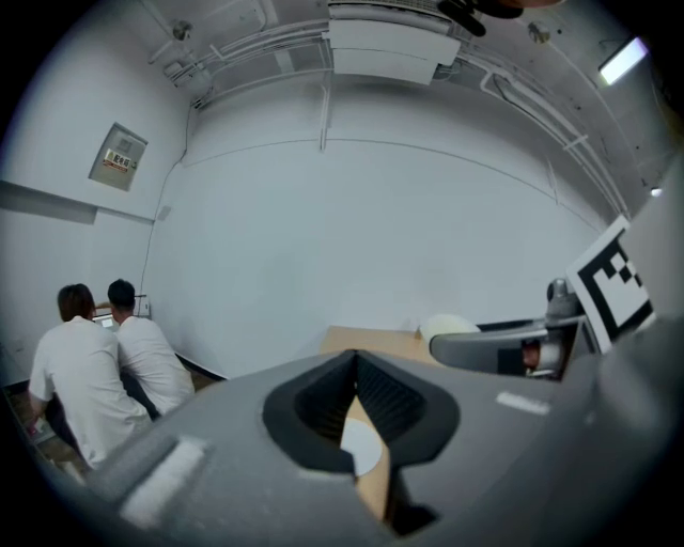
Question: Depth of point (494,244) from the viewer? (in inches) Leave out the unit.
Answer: 36.8

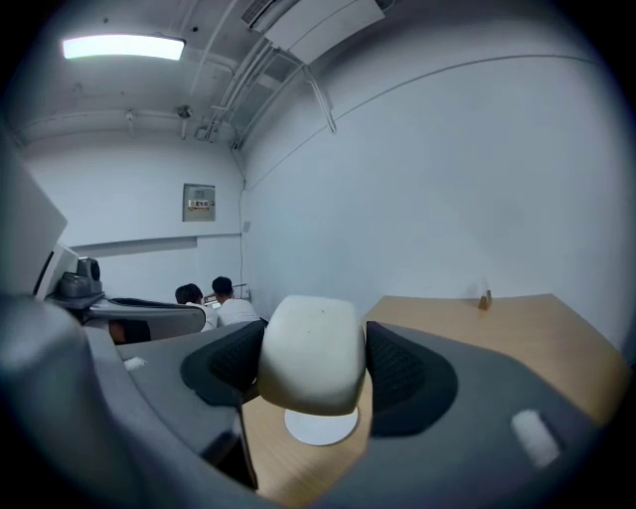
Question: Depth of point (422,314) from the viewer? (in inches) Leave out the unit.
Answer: 21.6

